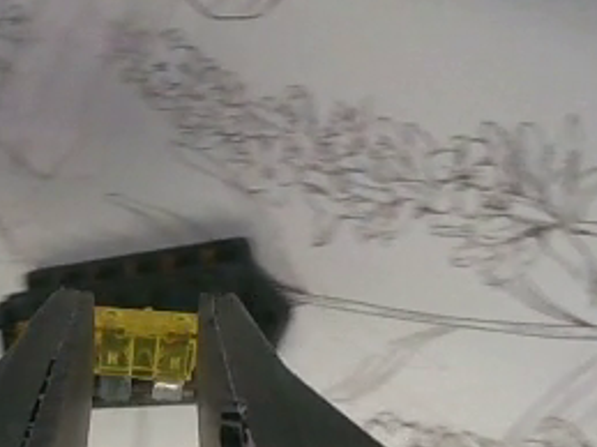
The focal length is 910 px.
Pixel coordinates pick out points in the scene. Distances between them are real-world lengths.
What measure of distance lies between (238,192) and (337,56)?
0.054m

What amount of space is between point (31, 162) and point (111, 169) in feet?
0.125

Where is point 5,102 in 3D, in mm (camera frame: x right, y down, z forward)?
(-113, -47, 338)

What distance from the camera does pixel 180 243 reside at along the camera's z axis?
1.013 ft

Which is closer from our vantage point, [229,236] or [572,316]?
[572,316]

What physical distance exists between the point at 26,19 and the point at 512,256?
19.5cm

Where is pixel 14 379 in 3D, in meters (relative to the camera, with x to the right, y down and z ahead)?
(-0.032, 0.018, 0.099)

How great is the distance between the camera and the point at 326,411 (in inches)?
3.81

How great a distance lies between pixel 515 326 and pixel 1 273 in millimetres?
193

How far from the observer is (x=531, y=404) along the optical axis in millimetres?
264

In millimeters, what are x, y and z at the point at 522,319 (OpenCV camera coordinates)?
(61, 26, 264)

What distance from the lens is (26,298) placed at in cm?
31.0

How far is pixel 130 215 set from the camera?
31.7 cm

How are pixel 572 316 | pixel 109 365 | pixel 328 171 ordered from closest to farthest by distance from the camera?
pixel 109 365 → pixel 572 316 → pixel 328 171

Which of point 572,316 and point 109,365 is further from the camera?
point 572,316

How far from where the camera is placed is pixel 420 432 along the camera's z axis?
0.278 m

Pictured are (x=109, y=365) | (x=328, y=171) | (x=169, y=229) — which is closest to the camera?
(x=109, y=365)

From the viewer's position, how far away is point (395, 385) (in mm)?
280

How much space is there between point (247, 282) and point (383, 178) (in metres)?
0.053

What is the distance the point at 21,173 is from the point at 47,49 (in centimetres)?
4.9

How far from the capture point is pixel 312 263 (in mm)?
289

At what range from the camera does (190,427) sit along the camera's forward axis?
1.021ft

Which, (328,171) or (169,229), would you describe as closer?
(328,171)
